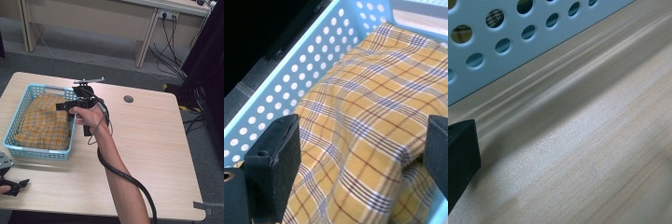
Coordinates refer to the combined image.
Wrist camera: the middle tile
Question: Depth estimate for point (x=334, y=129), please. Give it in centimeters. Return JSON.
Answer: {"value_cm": 21.2}

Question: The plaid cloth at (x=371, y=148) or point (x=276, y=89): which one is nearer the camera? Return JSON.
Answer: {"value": "plaid cloth at (x=371, y=148)"}

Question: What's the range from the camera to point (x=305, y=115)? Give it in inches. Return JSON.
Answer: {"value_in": 9.9}

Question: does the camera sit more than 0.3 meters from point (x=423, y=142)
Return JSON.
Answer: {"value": false}

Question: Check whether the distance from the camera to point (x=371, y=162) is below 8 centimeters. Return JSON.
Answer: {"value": false}

